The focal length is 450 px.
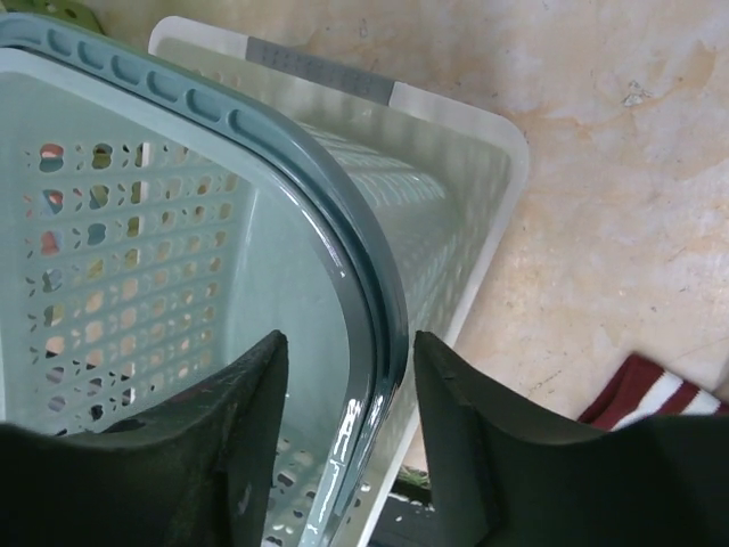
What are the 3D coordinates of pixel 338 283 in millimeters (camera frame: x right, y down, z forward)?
(-6, 1, 108)

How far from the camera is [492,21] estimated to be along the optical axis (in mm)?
236

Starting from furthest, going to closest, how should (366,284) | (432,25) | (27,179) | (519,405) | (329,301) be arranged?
(329,301)
(432,25)
(27,179)
(366,284)
(519,405)

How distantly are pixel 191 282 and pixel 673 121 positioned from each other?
304mm

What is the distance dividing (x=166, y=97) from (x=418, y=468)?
0.318 m

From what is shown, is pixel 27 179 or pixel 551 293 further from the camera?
pixel 551 293

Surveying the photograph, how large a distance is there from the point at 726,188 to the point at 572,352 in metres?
0.115

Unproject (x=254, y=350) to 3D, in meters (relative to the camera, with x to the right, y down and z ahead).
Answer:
(-0.030, 0.020, 0.121)

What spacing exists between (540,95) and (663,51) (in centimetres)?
5.6

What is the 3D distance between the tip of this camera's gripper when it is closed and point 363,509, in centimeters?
15.9

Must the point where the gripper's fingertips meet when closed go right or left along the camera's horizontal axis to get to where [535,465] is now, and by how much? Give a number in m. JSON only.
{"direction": "right", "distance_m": 0.023}

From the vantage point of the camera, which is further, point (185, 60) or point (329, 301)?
point (329, 301)

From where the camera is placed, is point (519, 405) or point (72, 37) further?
point (72, 37)

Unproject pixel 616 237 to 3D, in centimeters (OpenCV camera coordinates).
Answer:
(13.7, -2.1, 24.0)

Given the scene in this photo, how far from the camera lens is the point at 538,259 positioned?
0.858 feet

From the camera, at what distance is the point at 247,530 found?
0.303 ft

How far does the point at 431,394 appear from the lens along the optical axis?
116 millimetres

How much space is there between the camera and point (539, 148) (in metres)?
0.244

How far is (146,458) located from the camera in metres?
0.048

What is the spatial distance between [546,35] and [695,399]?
8.26 inches

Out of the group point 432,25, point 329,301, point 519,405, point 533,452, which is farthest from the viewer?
point 329,301

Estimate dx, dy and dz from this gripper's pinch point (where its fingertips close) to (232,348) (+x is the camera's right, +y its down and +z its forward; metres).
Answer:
(-0.107, 0.039, 0.225)

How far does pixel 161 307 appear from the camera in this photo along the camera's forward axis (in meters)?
0.299

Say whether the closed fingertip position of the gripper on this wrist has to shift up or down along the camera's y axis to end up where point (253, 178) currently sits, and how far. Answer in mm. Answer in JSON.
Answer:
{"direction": "up", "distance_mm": 44}

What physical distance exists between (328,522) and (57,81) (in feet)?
0.538

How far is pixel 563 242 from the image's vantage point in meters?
0.253

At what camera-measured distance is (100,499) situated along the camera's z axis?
1.79 inches
